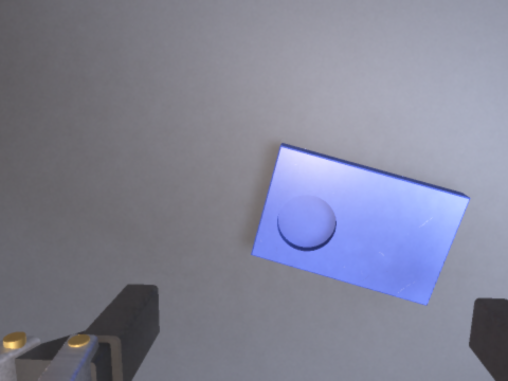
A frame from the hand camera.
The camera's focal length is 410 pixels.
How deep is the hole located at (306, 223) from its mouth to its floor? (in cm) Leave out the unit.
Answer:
0.4
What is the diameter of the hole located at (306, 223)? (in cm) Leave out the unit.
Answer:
2.2
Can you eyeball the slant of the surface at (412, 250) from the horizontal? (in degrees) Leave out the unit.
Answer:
0
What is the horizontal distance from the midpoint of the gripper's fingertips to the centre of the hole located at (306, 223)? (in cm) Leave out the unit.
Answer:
2.0
